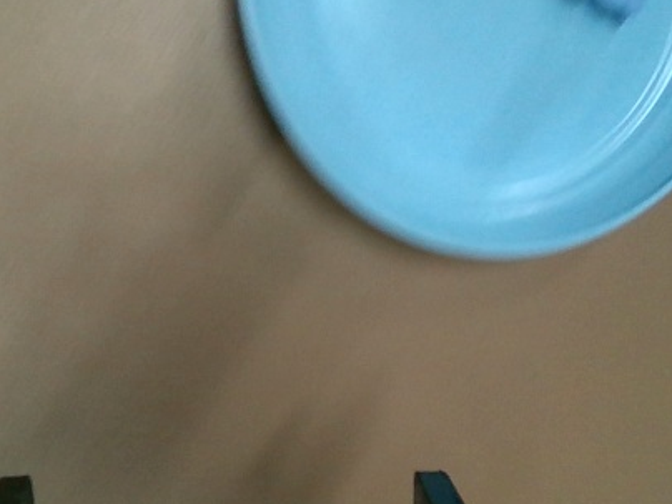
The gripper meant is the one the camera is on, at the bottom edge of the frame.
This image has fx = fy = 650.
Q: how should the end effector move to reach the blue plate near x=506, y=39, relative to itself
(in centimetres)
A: right: 10.0 cm, up: 12.8 cm, forward: 8.8 cm
